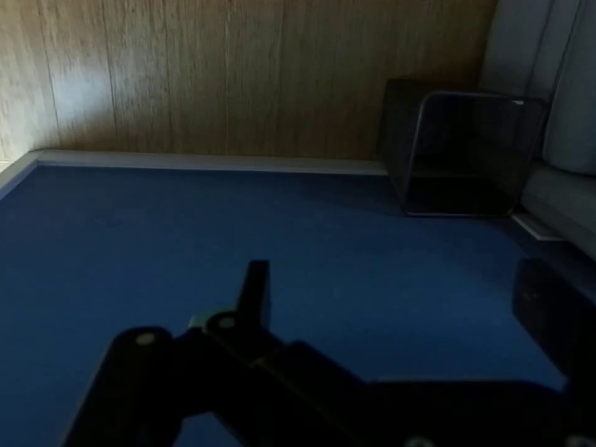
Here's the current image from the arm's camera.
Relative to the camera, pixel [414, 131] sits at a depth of 913 mm.
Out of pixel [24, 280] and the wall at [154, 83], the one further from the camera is the wall at [154, 83].
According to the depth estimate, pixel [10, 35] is 1022 mm from the camera.
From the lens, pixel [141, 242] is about 798 mm away.
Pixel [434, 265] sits 790 mm from the camera.
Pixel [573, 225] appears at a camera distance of 849 mm.
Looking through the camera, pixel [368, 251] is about 818 mm away.
